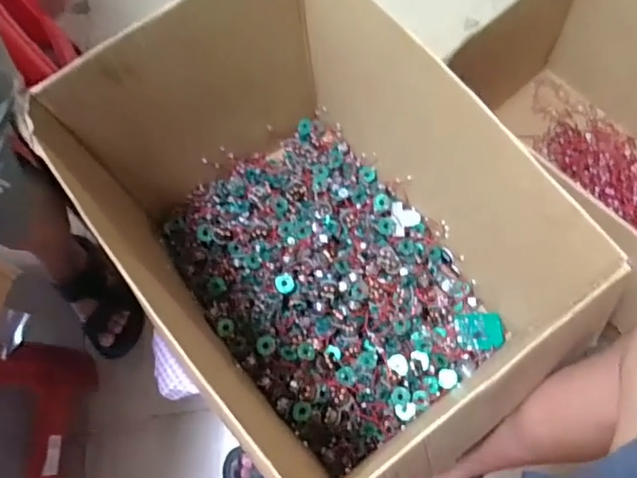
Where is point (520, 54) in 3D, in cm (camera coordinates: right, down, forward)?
(45.6, -40.8, 116.3)

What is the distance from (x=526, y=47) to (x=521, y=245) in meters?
0.60

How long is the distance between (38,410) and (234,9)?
699 millimetres

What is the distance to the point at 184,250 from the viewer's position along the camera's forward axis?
1.01 m

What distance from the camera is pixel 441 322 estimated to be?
37.82 inches

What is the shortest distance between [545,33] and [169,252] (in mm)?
906

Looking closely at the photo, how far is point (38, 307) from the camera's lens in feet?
3.17

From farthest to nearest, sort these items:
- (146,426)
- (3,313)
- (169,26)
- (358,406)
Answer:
1. (146,426)
2. (358,406)
3. (169,26)
4. (3,313)

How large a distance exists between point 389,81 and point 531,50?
513 millimetres

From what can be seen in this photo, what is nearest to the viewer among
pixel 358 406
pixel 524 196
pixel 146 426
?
pixel 524 196

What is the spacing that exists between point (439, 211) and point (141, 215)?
55.5 cm

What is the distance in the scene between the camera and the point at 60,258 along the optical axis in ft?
3.19

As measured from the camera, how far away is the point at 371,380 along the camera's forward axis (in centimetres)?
88.2

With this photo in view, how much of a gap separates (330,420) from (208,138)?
558 mm

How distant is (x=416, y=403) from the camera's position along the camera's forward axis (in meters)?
0.89

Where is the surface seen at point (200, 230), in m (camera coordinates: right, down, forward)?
(-0.228, -0.012, 1.035)

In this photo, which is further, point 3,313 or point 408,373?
point 408,373

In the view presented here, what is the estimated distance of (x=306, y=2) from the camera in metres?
0.87

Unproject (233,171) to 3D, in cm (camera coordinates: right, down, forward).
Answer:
(-17.3, -13.6, 109.8)

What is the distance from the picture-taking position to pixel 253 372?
2.895 feet

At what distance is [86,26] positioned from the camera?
1367 millimetres

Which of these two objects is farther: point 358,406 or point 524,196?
point 358,406

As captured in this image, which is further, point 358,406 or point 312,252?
point 312,252
